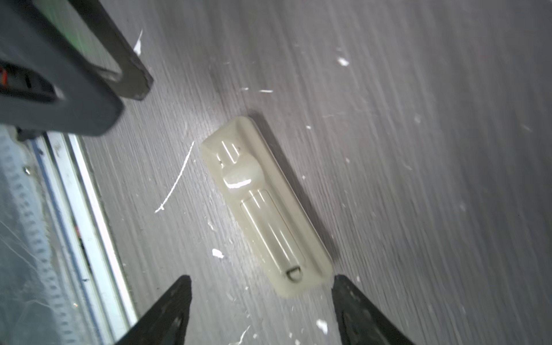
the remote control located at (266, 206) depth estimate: 140 millimeters
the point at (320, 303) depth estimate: 159 millimeters
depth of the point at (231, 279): 177 millimeters
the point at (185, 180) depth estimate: 179 millimeters
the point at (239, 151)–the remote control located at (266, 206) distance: 42 millimeters
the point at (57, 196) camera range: 222 millimeters
